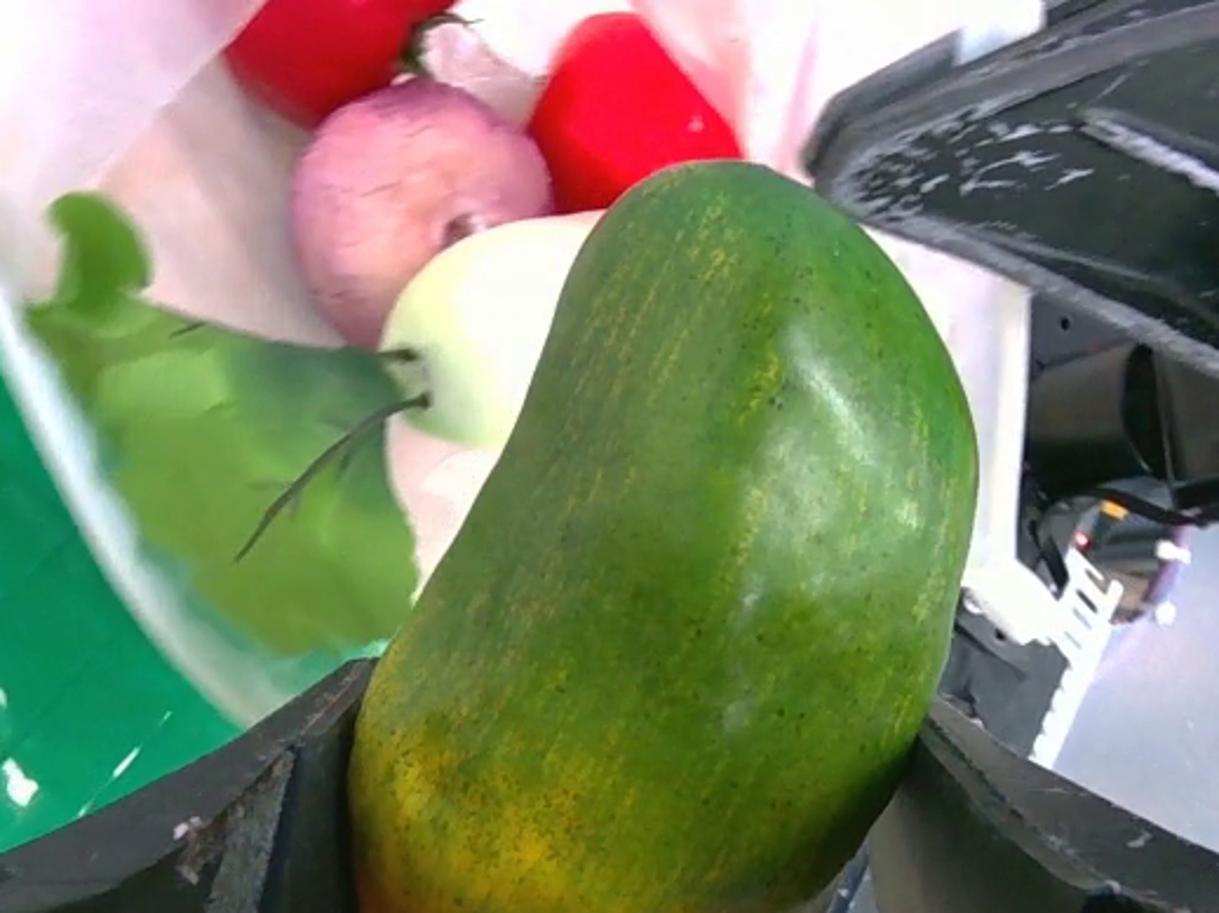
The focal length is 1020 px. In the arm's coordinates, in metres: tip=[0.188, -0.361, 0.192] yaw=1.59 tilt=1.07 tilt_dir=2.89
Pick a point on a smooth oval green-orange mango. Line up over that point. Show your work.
Smooth oval green-orange mango: pixel (665, 587)
Spot straight below the gripper: (620, 695)
Gap right in the picture ≈ -0.021 m (measured parallel to the ground, though from here the point appears right of the landing spot)
Gap up in the picture ≈ 0.009 m
Picture right, in the arm's axes = (cos(yaw), sin(yaw)) = (cos(1.59), sin(1.59)) = (-0.019, 1.000)
Picture up, in the arm's axes = (-sin(yaw), cos(yaw)) = (-1.000, -0.019)
Move = gap right · picture right + gap up · picture up = -0.021 · (-0.019, 1.000) + 0.009 · (-1.000, -0.019) = (-0.009, -0.021) m
Target = tip + move = (0.188, -0.361) + (-0.009, -0.021) = (0.179, -0.382) m
Distance to move = √((-0.009)² + (-0.021)²) = 0.023 m
Lined up before the move (within 0.02 m)? 0.023 ≥ 0.02, so no
